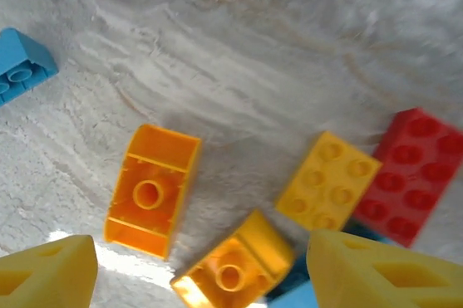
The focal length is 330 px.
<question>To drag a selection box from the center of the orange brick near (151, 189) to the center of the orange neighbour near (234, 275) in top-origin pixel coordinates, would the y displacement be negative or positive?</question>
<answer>Positive.</answer>
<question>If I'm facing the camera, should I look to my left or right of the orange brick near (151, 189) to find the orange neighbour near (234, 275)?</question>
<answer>Left.</answer>
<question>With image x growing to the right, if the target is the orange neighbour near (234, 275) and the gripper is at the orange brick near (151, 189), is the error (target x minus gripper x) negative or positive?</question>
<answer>Positive.</answer>
